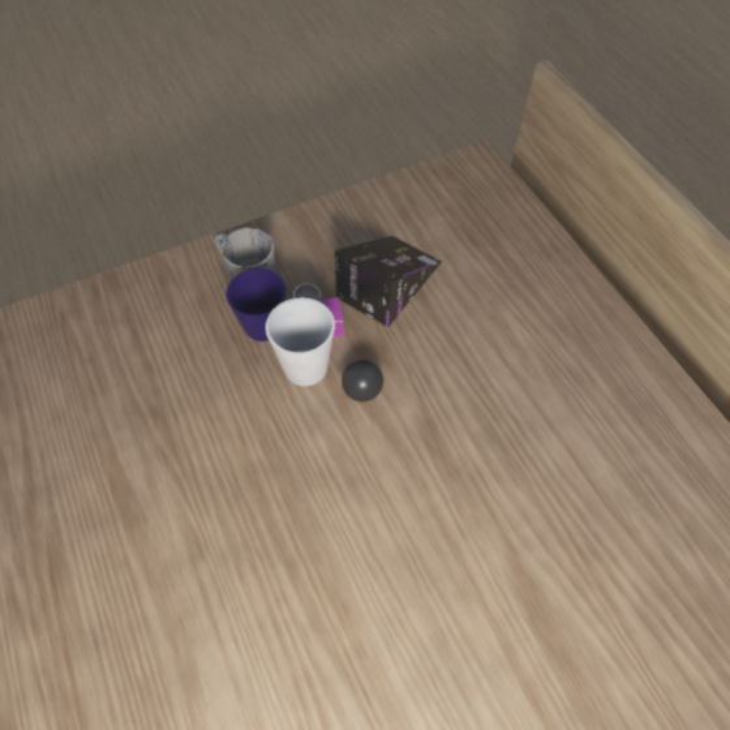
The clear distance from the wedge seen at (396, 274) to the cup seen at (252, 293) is 7.4 cm.
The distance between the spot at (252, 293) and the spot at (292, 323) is 9.5 cm.
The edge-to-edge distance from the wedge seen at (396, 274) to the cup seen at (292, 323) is 7.7 cm.
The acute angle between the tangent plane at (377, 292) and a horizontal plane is 90 deg.
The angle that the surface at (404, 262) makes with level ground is 36 deg.
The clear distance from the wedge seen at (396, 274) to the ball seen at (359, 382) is 8.2 cm.
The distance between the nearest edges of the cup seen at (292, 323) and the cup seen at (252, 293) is 1.4 cm.
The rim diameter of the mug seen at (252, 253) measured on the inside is 6.9 cm.
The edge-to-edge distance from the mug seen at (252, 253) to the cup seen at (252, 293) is 1.4 cm.
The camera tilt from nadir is 31 deg.
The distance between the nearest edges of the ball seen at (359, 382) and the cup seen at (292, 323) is 2.5 cm.
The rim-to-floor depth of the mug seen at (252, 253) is 6.1 cm.
